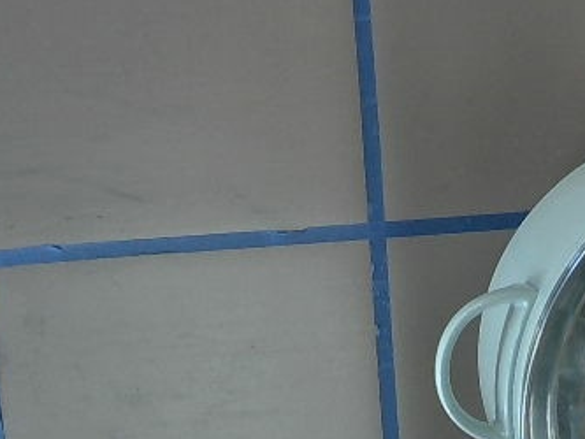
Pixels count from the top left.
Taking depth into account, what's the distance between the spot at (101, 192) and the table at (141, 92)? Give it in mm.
63 mm

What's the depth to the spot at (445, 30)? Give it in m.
0.460 m

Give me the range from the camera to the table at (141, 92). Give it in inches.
18.9 in

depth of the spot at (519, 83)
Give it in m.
0.458 m

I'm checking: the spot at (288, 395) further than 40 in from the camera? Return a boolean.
false

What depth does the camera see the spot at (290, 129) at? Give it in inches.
18.7 in

